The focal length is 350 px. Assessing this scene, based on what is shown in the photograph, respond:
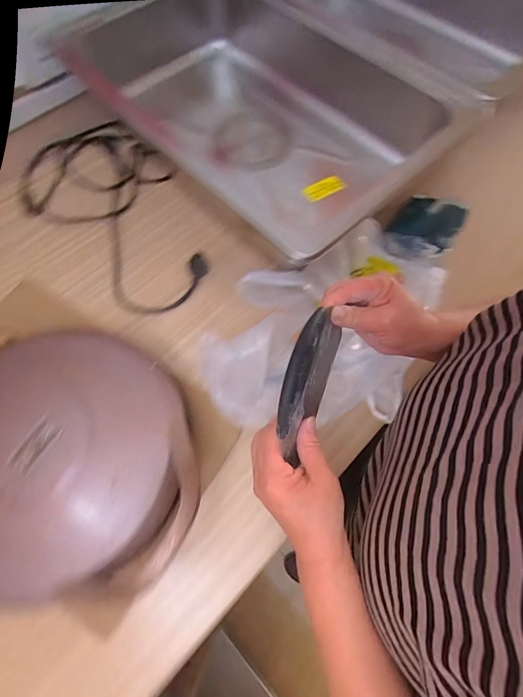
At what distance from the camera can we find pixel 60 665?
1.227 ft

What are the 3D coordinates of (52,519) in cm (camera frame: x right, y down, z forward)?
(-20.1, 16.4, 33.6)

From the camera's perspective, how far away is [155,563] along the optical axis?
309 mm

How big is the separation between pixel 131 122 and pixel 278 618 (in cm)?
135.7

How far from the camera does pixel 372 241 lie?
21.12 inches

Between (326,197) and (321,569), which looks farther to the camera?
(326,197)

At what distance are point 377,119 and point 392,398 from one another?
0.578m

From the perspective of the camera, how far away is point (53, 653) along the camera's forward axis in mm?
379

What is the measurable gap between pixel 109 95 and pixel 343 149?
0.359 meters

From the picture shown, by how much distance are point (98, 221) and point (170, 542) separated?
1.648 feet

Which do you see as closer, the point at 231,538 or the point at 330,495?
the point at 330,495

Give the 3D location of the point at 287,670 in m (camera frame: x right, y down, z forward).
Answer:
(0.078, 0.976, 1.060)

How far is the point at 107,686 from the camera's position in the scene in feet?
1.211

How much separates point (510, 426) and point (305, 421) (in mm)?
151

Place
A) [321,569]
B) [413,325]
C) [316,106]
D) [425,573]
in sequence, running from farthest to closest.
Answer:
[316,106] → [413,325] → [321,569] → [425,573]

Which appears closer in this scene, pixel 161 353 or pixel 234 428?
pixel 234 428

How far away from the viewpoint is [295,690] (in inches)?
40.72

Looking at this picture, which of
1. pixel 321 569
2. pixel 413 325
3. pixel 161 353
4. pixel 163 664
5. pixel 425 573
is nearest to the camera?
pixel 425 573

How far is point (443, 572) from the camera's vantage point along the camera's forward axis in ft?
0.691

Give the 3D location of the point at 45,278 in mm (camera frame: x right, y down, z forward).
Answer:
(-360, -116, 583)

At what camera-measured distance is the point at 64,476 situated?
13.78 inches

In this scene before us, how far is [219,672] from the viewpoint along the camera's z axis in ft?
3.095

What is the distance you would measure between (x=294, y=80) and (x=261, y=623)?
1.444 metres
